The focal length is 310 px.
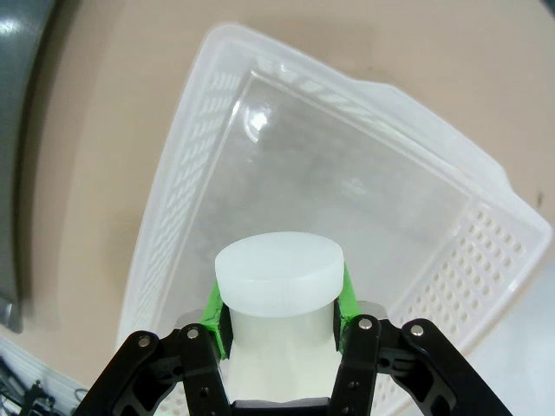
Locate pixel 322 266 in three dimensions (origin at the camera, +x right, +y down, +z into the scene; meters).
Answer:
(0.016, 0.018, 0.112)

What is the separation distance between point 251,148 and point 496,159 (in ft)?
0.595

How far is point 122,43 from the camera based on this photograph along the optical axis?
6.48 inches

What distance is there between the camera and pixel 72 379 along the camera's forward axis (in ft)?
1.043

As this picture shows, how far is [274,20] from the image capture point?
6.36 inches

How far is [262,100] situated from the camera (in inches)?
7.11

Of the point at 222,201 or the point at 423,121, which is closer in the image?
the point at 423,121

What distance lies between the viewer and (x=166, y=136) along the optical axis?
0.193m

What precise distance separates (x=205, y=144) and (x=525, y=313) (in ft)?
1.230

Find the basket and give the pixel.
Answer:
(174, 217)

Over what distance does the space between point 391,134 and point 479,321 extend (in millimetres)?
134

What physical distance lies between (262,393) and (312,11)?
0.665 feet

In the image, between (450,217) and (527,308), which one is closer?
(450,217)

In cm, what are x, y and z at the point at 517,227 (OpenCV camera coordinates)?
(15.3, 0.7, 16.1)

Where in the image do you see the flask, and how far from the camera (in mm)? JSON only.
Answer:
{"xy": [277, 273], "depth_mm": 111}

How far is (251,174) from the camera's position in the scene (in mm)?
202

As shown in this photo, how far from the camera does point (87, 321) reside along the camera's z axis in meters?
0.267

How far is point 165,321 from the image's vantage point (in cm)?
25.9

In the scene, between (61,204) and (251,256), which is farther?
(61,204)
